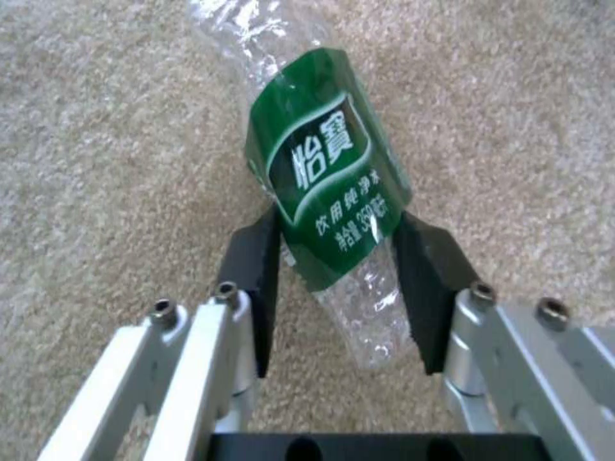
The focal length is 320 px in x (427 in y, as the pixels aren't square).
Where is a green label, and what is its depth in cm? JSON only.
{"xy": [327, 193], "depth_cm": 11.0}
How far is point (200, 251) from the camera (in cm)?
15.7
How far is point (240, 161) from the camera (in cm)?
16.8
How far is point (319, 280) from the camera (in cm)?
11.9
